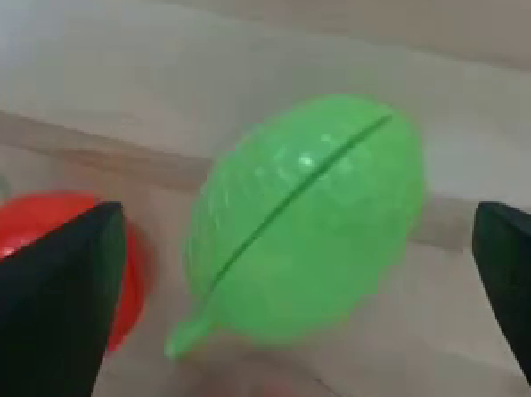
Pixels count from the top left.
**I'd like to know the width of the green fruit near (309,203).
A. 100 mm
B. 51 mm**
B. 51 mm

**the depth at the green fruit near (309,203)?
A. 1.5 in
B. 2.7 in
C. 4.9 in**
C. 4.9 in

